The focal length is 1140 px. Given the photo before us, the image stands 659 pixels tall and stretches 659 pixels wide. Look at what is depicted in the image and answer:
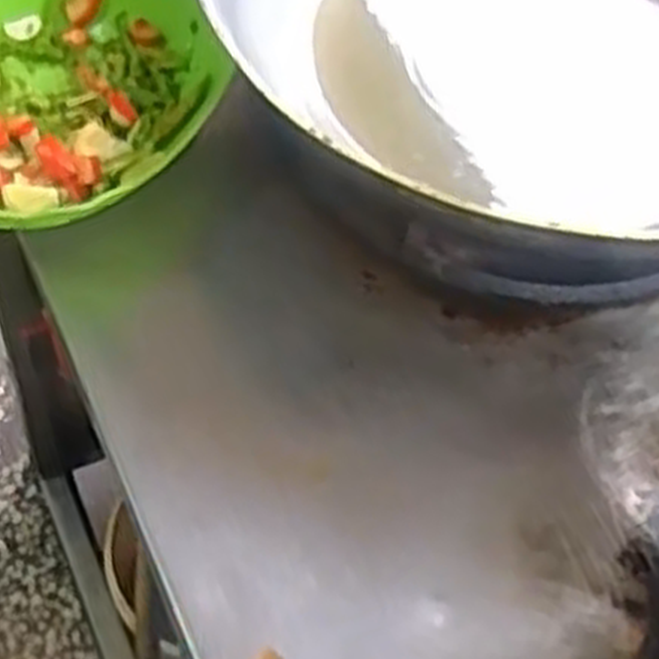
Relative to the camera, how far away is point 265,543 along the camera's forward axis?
537 millimetres

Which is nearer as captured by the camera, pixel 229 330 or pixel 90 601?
pixel 229 330

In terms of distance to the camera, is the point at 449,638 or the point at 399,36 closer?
the point at 449,638

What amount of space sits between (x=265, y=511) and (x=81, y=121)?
0.225m

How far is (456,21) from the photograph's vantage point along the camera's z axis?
0.775 metres

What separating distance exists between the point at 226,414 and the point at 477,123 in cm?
31.1

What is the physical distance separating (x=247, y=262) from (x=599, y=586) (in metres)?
0.236

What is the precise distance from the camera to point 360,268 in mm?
606

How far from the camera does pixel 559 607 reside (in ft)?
1.754

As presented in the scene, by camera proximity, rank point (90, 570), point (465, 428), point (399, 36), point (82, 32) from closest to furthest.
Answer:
point (465, 428)
point (82, 32)
point (399, 36)
point (90, 570)

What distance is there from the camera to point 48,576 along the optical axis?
124.8cm

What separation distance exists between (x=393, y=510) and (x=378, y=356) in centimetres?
8.2

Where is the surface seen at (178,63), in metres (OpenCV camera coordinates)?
(-0.085, -0.151, 0.637)

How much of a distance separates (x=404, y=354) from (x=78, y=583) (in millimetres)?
769

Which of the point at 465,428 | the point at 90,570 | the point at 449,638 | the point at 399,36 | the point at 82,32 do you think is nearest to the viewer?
the point at 449,638

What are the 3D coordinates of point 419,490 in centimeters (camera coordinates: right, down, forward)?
(4.3, 7.8, 55.8)

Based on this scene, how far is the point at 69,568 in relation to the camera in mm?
1249

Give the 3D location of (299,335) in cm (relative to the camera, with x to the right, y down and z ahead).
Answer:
(-1.6, 0.3, 59.2)

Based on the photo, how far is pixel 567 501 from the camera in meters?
0.559

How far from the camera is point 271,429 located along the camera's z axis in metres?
0.569

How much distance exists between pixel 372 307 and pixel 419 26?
248 millimetres

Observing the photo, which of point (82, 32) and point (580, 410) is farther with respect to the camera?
point (82, 32)

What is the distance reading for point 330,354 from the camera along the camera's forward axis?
0.588 meters
